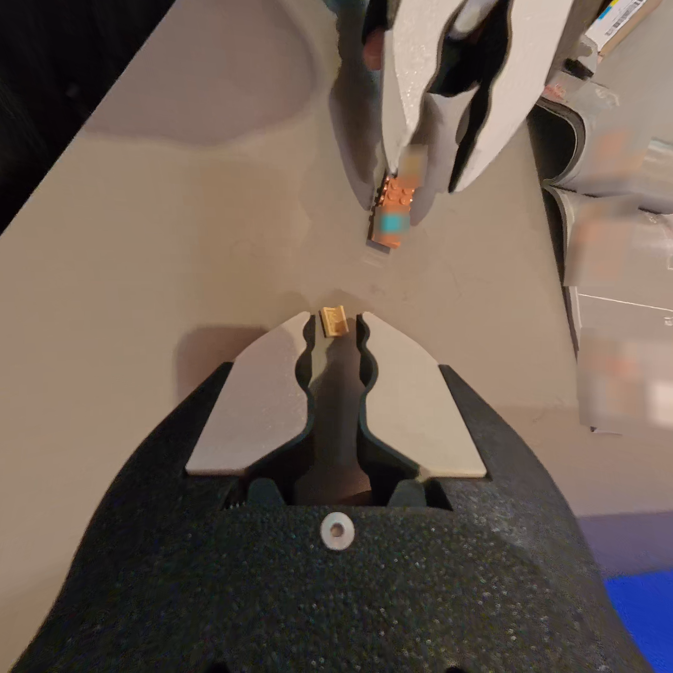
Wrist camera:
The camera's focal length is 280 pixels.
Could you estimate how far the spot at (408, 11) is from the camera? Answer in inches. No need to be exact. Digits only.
5

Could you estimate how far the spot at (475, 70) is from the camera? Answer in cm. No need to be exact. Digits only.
16

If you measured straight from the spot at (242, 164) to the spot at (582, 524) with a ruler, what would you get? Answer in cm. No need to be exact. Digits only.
29

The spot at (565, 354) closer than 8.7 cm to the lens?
nope

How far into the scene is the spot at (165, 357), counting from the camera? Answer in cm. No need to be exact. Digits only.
13

